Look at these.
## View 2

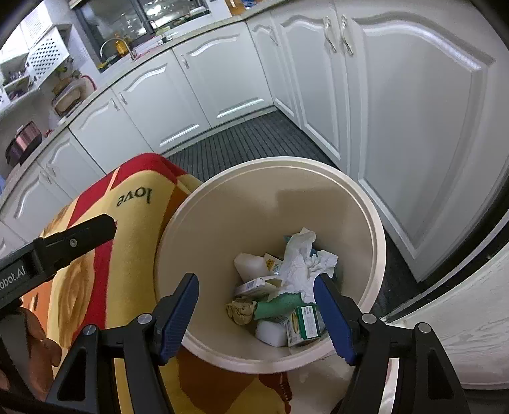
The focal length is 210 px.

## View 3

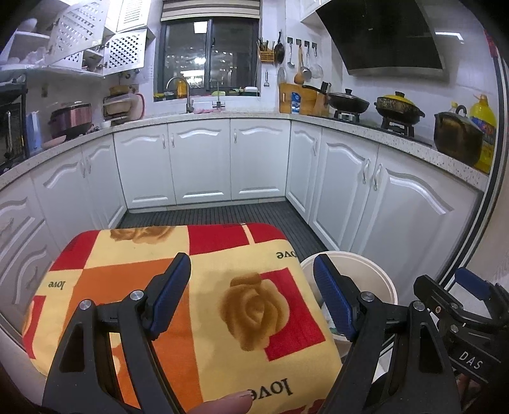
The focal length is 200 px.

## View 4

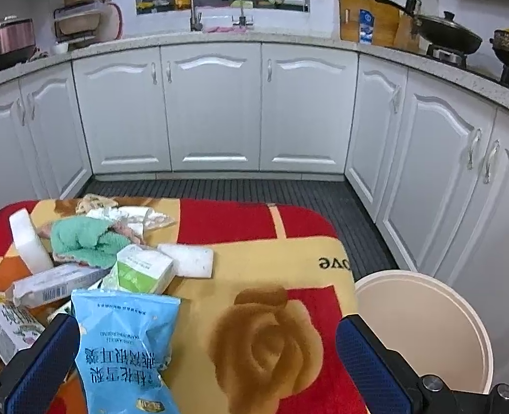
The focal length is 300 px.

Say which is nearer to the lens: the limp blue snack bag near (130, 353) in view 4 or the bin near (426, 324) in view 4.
The limp blue snack bag
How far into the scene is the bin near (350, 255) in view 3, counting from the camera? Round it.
19 inches
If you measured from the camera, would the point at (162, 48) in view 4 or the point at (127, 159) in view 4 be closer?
The point at (162, 48) in view 4
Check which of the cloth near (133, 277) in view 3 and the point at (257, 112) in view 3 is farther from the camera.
The point at (257, 112) in view 3
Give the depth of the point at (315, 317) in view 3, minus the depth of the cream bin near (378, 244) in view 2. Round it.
3 inches
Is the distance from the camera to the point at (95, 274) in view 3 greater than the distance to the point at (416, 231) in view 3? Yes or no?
No
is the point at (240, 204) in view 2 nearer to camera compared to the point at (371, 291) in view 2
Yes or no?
No
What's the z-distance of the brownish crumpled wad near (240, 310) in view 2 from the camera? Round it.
13 inches
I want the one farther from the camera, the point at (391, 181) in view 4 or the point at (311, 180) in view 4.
The point at (311, 180) in view 4
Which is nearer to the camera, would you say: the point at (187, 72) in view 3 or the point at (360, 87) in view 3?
The point at (360, 87) in view 3
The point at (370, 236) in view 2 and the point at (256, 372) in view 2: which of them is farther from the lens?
The point at (370, 236) in view 2
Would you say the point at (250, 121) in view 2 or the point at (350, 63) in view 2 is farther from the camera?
The point at (250, 121) in view 2
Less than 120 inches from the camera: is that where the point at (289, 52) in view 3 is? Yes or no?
Yes
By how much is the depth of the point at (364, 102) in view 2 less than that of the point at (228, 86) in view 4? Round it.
36 inches
